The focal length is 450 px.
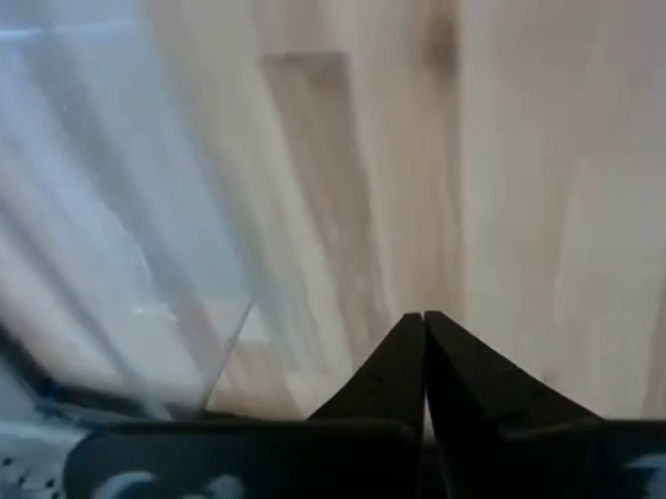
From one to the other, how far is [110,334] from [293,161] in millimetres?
251

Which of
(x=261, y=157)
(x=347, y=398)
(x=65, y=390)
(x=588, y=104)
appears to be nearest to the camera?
(x=347, y=398)

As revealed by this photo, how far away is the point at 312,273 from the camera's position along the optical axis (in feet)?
0.839

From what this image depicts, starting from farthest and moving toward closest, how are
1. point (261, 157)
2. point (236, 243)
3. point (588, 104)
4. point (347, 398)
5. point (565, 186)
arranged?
point (236, 243) > point (261, 157) > point (565, 186) > point (588, 104) > point (347, 398)

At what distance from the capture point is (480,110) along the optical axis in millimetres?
169

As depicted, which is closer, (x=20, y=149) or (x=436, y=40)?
(x=436, y=40)

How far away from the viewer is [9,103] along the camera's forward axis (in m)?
0.251

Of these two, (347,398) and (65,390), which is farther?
(65,390)

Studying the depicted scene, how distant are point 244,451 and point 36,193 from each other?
1.021ft

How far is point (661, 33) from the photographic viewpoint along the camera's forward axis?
0.134 m

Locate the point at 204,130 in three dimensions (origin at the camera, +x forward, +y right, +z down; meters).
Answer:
(0.220, -0.060, -0.056)

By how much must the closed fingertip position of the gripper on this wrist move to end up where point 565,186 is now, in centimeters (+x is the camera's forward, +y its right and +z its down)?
(6.7, 7.4, -4.6)

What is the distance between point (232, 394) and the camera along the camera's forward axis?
1.232ft

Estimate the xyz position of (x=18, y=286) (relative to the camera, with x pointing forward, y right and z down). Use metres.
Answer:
(0.372, -0.242, 0.029)

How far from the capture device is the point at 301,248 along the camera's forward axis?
0.807ft

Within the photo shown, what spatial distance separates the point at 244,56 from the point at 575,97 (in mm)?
130

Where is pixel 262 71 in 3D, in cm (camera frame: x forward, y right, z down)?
(19.0, -2.8, -7.4)

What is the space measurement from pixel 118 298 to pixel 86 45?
18.3 centimetres

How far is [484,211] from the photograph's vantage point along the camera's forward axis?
0.195 metres

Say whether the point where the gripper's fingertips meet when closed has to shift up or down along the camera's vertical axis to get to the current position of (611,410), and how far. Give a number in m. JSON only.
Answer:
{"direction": "down", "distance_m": 0.075}

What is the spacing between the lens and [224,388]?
373 millimetres

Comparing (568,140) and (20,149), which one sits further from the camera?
(20,149)

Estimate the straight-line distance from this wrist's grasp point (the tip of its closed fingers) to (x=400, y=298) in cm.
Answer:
13.8

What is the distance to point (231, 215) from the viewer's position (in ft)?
0.813

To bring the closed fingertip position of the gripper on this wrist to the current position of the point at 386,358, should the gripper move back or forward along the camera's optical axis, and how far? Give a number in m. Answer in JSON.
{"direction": "back", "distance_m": 0.030}

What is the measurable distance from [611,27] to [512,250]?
9.8 cm

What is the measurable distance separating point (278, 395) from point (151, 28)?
261mm
